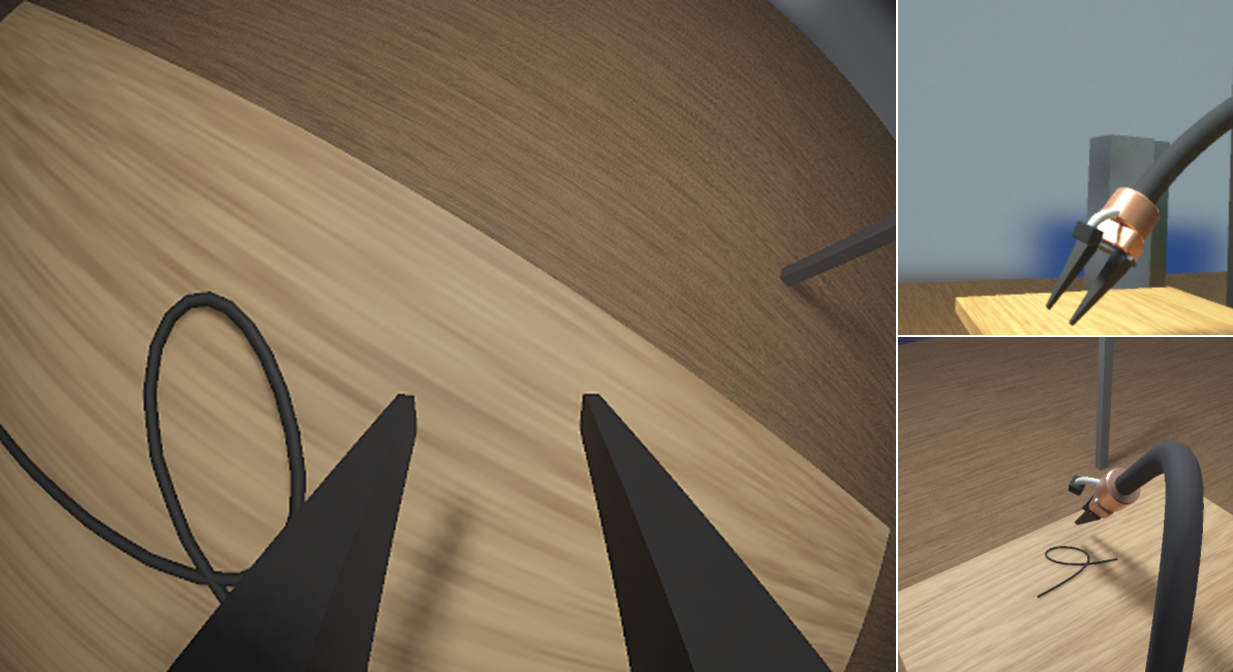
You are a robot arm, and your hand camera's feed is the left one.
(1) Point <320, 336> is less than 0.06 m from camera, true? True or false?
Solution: false
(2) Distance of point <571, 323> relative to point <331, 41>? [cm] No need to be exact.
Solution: 143 cm
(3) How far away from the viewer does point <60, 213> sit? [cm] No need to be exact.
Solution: 13 cm
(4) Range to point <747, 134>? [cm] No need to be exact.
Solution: 149 cm
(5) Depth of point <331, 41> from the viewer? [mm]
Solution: 1155 mm
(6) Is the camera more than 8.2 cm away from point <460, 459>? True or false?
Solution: true
